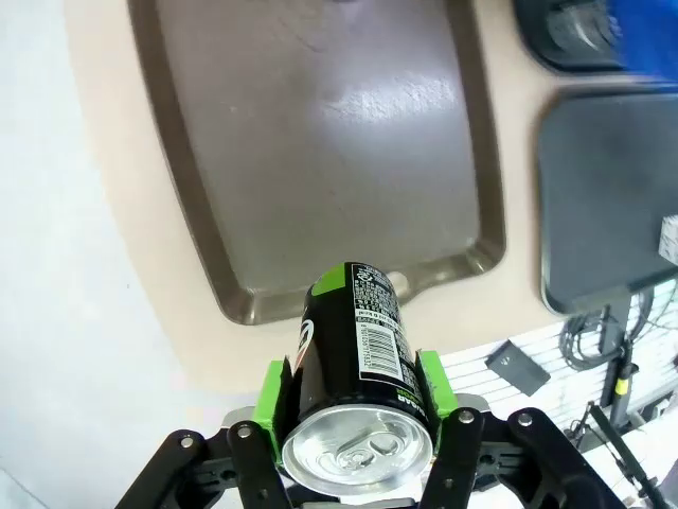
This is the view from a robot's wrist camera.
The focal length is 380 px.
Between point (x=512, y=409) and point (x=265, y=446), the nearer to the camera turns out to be point (x=265, y=446).
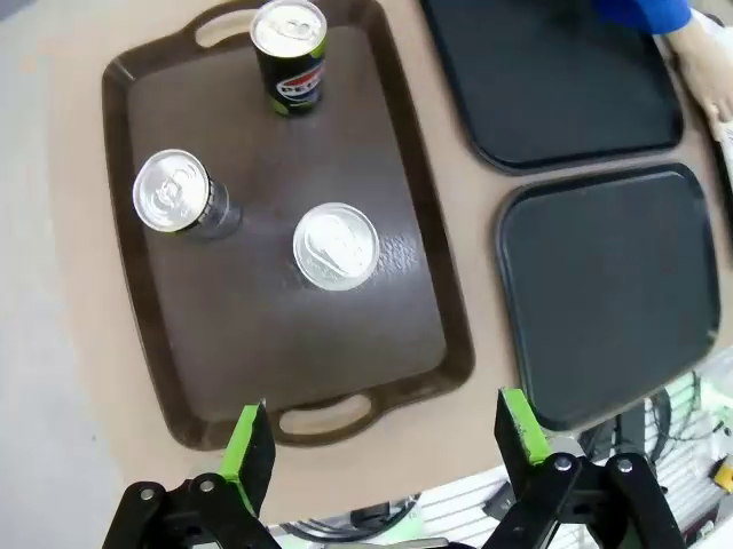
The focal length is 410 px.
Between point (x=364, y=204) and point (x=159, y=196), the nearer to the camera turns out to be point (x=159, y=196).
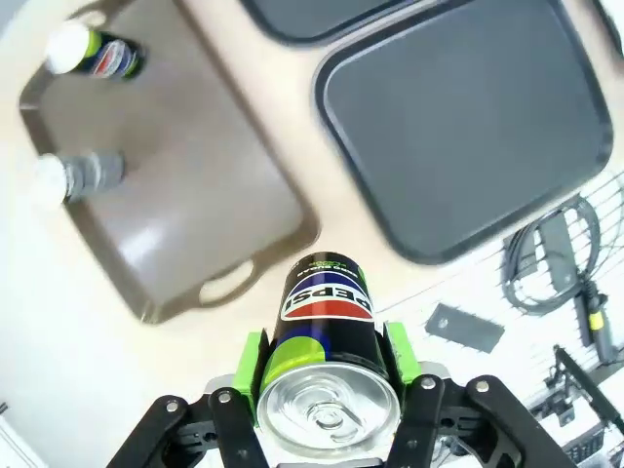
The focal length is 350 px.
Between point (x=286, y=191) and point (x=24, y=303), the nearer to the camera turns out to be point (x=286, y=191).
